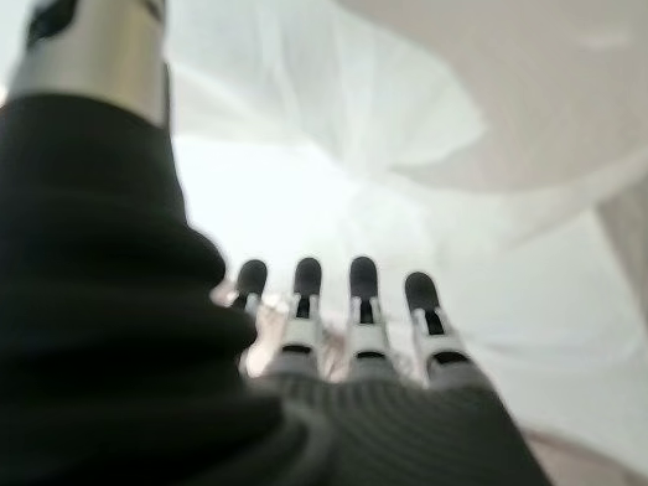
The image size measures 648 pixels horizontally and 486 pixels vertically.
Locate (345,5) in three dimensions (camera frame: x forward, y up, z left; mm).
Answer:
(271, 174, -15)

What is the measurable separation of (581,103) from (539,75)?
0.044 metres

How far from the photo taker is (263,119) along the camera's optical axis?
395mm

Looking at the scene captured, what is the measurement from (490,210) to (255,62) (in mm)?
255

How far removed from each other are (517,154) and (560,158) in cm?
3.5

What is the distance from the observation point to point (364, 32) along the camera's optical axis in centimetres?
27.9

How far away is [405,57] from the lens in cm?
28.1

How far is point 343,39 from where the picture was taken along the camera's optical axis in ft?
0.947

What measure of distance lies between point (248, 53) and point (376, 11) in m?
0.135

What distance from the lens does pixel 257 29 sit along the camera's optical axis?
1.054ft

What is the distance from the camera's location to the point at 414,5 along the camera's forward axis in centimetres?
25.1

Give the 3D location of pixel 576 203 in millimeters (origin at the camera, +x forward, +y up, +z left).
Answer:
(334, 34, -212)

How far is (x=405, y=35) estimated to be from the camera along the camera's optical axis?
0.882 feet

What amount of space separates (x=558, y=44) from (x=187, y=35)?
0.326m

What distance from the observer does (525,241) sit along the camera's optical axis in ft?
1.250

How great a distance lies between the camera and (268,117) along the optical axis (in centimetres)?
38.7

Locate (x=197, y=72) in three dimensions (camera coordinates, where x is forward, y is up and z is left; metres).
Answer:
(0.406, 0.187, 0.138)

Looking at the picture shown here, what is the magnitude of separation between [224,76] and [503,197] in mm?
295
